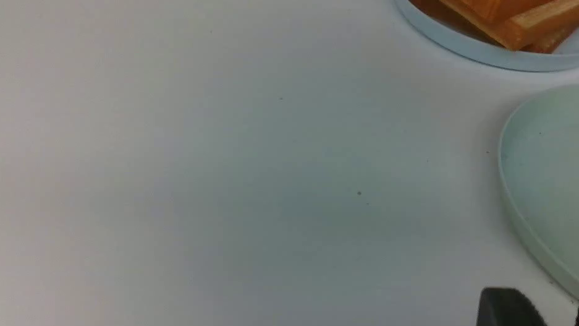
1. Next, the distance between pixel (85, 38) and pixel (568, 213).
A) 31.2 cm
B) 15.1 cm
A)
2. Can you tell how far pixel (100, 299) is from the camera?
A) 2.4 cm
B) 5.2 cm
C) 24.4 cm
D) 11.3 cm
C)
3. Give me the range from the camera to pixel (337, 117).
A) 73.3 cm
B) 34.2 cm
B)
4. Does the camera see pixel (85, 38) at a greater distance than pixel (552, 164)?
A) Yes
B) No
A)
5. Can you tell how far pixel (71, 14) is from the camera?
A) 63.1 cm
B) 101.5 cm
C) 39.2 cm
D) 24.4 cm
C)
